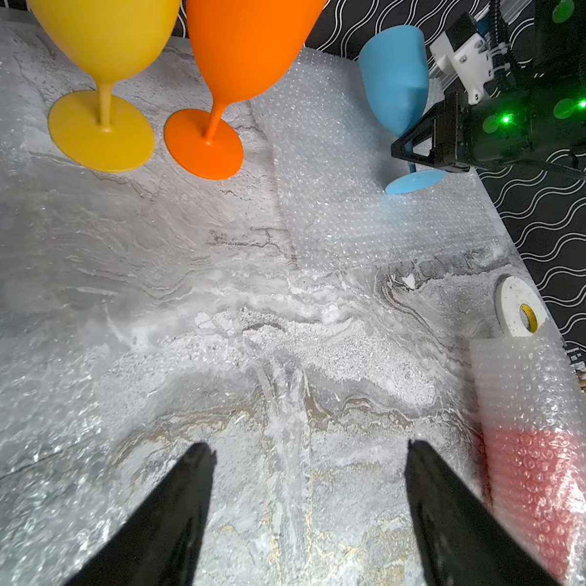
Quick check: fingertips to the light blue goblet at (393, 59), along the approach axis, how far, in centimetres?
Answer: 37.5 cm
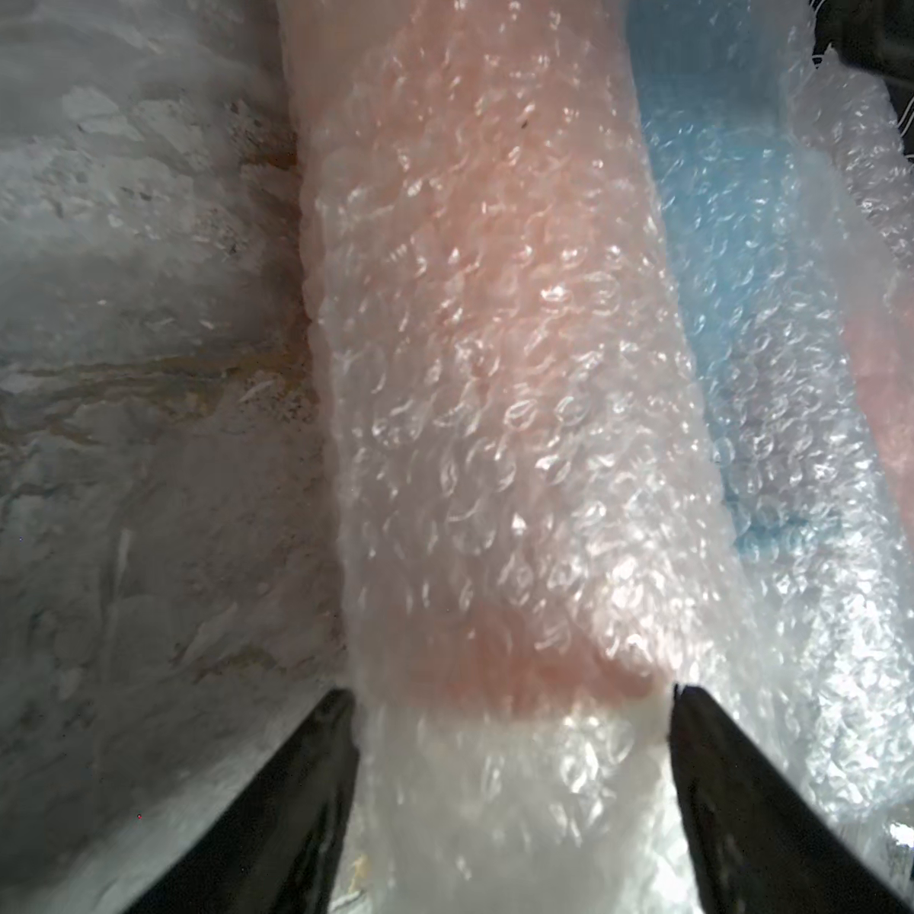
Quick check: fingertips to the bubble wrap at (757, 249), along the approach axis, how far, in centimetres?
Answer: 9.9 cm
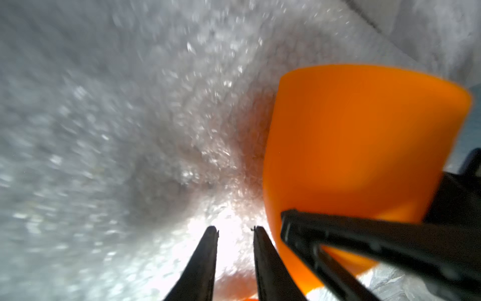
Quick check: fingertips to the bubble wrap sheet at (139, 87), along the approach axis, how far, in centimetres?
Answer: 3.3 cm
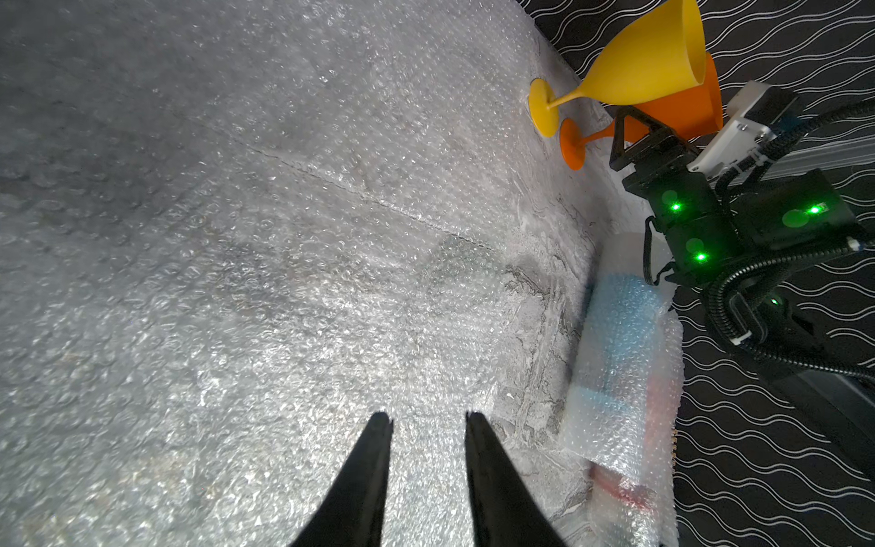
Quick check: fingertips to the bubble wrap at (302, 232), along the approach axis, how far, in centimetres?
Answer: 14.5 cm
